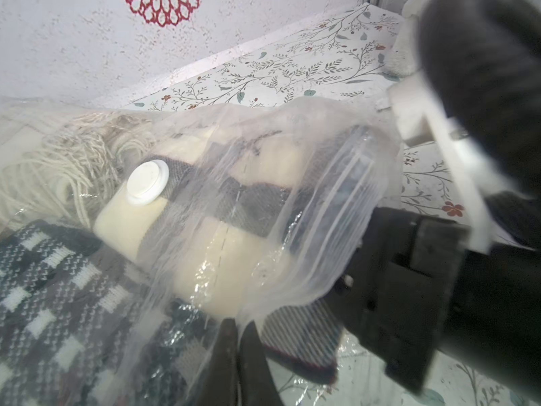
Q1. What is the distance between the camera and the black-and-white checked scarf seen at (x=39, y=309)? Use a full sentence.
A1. The black-and-white checked scarf seen at (x=39, y=309) is at a depth of 0.138 metres.

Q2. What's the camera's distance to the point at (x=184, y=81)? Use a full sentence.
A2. The point at (x=184, y=81) appears at a camera distance of 0.436 metres.

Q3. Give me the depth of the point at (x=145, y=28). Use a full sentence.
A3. The depth at the point at (x=145, y=28) is 0.387 metres.

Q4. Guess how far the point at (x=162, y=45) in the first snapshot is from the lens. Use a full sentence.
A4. Looking through the camera, the point at (x=162, y=45) in the first snapshot is about 0.416 metres away.

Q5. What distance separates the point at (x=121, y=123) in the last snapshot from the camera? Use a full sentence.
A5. Along the camera's viewing axis, the point at (x=121, y=123) in the last snapshot is 0.295 metres out.

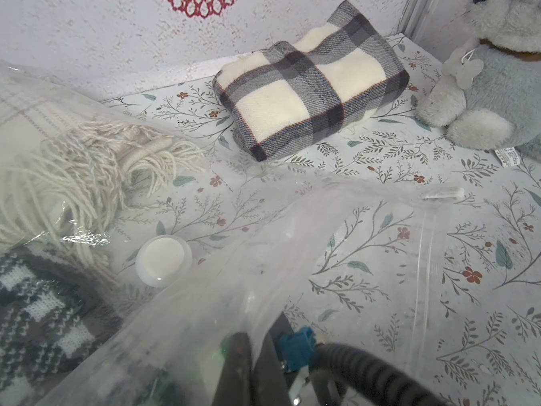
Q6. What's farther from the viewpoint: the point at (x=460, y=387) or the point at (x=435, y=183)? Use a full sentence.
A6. Of the two, the point at (x=460, y=387) and the point at (x=435, y=183), the farther is the point at (x=435, y=183).

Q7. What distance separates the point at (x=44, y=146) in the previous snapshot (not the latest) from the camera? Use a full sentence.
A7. The camera sees the point at (x=44, y=146) in the previous snapshot (not the latest) at a depth of 0.254 metres.

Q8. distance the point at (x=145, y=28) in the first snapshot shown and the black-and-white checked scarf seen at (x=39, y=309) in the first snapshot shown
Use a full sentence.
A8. The direct distance between the point at (x=145, y=28) in the first snapshot shown and the black-and-white checked scarf seen at (x=39, y=309) in the first snapshot shown works out to 0.449 metres.

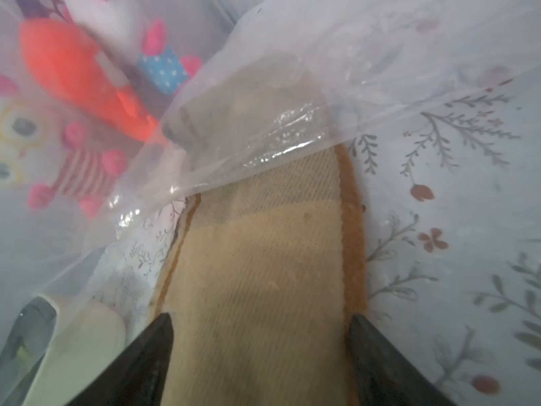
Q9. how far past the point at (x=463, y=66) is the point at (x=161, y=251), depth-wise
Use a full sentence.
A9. Compared with the point at (x=463, y=66), the point at (x=161, y=251) is farther from the lens by 0.125 metres.

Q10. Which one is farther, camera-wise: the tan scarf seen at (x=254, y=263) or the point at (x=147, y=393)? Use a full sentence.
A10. As for the tan scarf seen at (x=254, y=263) and the point at (x=147, y=393), the farther away is the tan scarf seen at (x=254, y=263).

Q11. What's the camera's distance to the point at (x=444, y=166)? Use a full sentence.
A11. From the lens, the point at (x=444, y=166) is about 0.135 metres away.

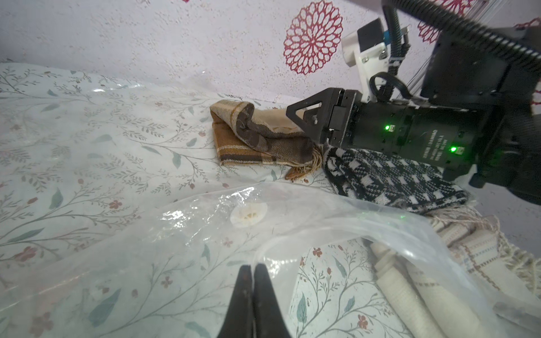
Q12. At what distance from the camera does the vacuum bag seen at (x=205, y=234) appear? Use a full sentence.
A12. The distance from the camera to the vacuum bag seen at (x=205, y=234) comes out to 0.264 metres.

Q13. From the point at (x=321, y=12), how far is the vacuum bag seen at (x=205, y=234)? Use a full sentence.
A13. A straight line from the point at (x=321, y=12) to the vacuum bag seen at (x=205, y=234) would be 0.554 metres long.

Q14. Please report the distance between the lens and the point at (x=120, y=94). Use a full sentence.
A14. From the viewpoint of this photo, the point at (x=120, y=94) is 0.408 metres away.

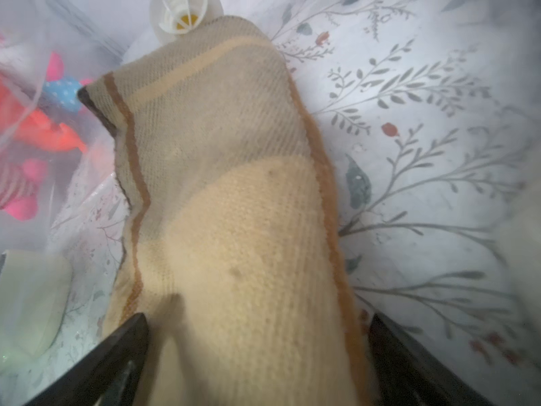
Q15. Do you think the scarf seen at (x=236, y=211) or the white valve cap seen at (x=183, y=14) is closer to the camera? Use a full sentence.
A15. Of the scarf seen at (x=236, y=211) and the white valve cap seen at (x=183, y=14), the lower depth value goes to the scarf.

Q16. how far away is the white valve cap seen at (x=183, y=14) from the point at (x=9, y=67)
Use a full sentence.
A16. Between the point at (x=9, y=67) and the white valve cap seen at (x=183, y=14), the distance is 0.465 metres.

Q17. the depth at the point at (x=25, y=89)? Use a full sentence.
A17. Looking through the camera, the point at (x=25, y=89) is about 0.414 metres away.

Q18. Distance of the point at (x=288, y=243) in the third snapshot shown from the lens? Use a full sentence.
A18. Judging by eye, the point at (x=288, y=243) in the third snapshot shown is 0.130 metres from the camera.

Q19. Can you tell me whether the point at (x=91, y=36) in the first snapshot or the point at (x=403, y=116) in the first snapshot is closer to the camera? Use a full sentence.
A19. Depth-wise, of the point at (x=91, y=36) in the first snapshot and the point at (x=403, y=116) in the first snapshot, the nearer is the point at (x=403, y=116) in the first snapshot.

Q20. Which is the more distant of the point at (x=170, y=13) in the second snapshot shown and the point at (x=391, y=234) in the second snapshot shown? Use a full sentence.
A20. Of the point at (x=170, y=13) in the second snapshot shown and the point at (x=391, y=234) in the second snapshot shown, the one with the larger depth is the point at (x=170, y=13) in the second snapshot shown.

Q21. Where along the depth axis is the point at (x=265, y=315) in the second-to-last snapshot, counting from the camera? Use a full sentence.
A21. The point at (x=265, y=315) in the second-to-last snapshot has a depth from the camera of 0.065 metres.

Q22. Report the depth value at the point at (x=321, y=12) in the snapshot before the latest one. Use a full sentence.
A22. The distance from the camera to the point at (x=321, y=12) in the snapshot before the latest one is 0.478 metres.

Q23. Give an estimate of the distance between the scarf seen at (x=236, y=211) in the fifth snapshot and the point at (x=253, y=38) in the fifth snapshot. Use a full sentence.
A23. Going straight from the scarf seen at (x=236, y=211) in the fifth snapshot to the point at (x=253, y=38) in the fifth snapshot covers 0.116 metres.

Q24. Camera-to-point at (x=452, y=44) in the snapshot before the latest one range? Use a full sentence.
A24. The depth of the point at (x=452, y=44) in the snapshot before the latest one is 0.158 metres.

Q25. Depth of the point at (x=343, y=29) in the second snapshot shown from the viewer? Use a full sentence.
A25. The range from the camera to the point at (x=343, y=29) in the second snapshot shown is 0.417 metres.

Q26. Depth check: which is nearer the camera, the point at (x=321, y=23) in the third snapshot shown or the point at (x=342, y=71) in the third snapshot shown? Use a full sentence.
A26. The nearer to the camera, of the point at (x=321, y=23) in the third snapshot shown and the point at (x=342, y=71) in the third snapshot shown, is the point at (x=342, y=71) in the third snapshot shown.

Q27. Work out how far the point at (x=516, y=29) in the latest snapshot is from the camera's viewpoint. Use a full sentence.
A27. Along the camera's viewing axis, the point at (x=516, y=29) in the latest snapshot is 0.114 metres out.

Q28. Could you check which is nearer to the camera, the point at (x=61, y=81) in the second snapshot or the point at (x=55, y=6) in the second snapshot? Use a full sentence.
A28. Between the point at (x=61, y=81) in the second snapshot and the point at (x=55, y=6) in the second snapshot, the one more in the foreground is the point at (x=55, y=6) in the second snapshot.

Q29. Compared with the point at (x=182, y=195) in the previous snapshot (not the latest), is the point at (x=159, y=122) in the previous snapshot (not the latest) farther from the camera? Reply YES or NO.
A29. YES.

